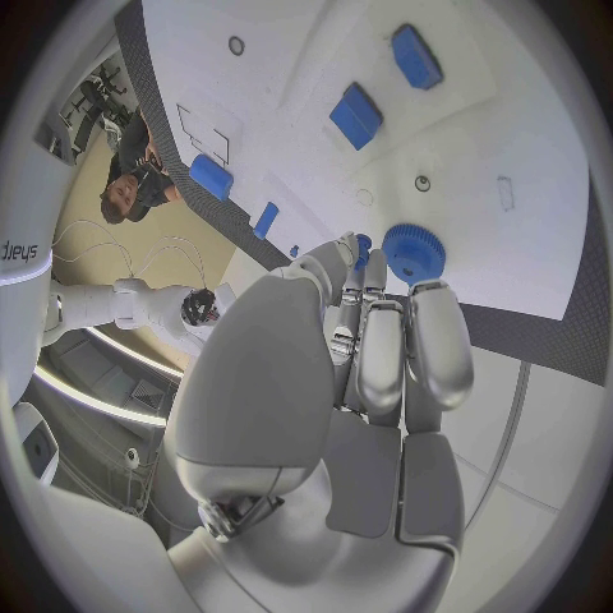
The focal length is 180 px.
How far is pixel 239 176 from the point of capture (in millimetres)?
194

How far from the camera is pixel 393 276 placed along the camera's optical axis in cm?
19.7

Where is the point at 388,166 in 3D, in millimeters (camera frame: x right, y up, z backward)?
(51, 72, -90)

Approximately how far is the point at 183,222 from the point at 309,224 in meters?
1.42

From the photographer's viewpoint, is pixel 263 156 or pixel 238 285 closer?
pixel 263 156

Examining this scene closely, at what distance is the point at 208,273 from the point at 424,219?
1.62 m

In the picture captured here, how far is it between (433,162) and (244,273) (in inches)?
60.77

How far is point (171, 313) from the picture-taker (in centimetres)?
28.6

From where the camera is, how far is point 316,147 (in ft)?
0.34

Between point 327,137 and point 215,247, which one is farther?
point 215,247

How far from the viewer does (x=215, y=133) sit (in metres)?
0.11

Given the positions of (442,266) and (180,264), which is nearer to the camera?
(442,266)

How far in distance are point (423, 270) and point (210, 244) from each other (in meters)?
1.58

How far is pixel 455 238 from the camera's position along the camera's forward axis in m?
0.10

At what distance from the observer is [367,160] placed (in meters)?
0.09

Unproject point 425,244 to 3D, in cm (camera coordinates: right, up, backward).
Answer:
(8.9, 3.9, -11.2)

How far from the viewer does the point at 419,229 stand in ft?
0.38

